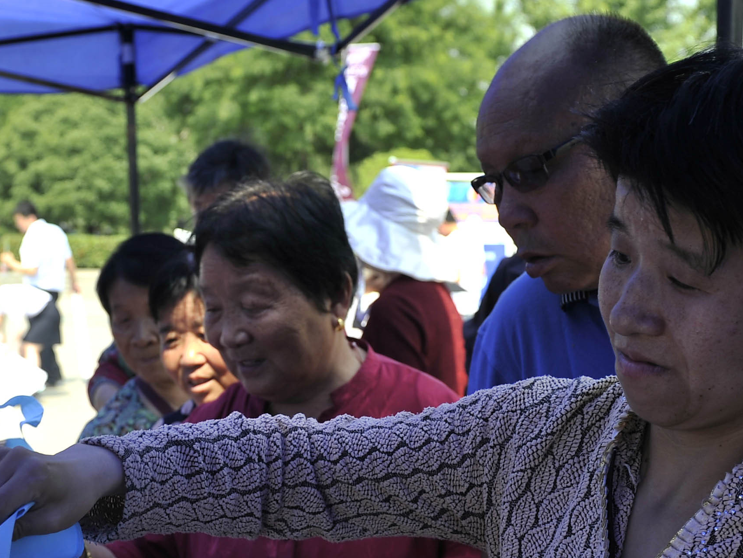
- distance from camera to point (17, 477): 3.6ft
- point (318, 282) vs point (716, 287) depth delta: 2.2ft
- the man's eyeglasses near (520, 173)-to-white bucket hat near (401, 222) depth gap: 5.5ft
